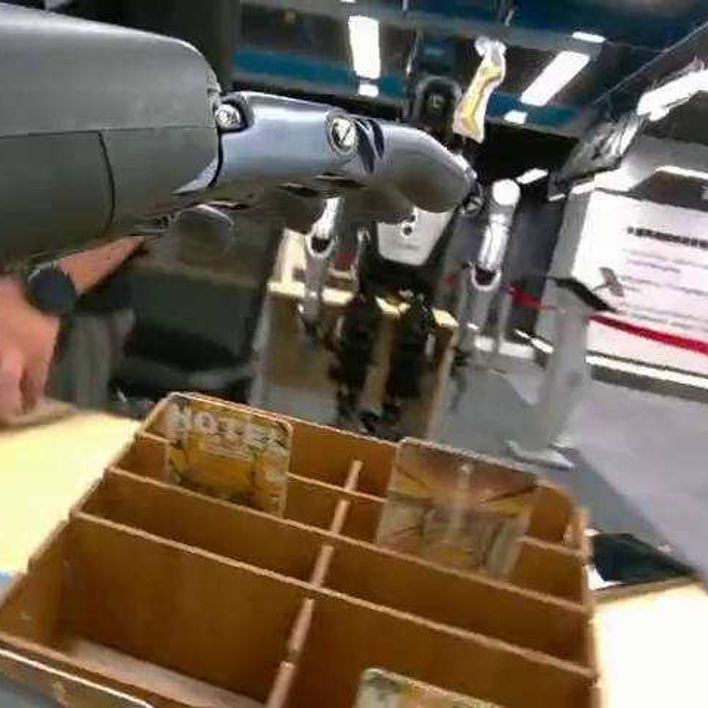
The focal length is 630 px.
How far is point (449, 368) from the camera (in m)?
2.519
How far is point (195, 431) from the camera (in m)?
0.279
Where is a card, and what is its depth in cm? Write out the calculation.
Pixel: (227, 450)
Edge pixels: (166, 437), (288, 467)
Span in pixels = sqrt((288 - 166)^2 + (467 - 437)^2) = 126 px
Real span: about 5.6 cm
Depth = focal length * real span / span in pixels = 630 * 5.6 / 126 = 28.0 cm
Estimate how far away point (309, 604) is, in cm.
23.5
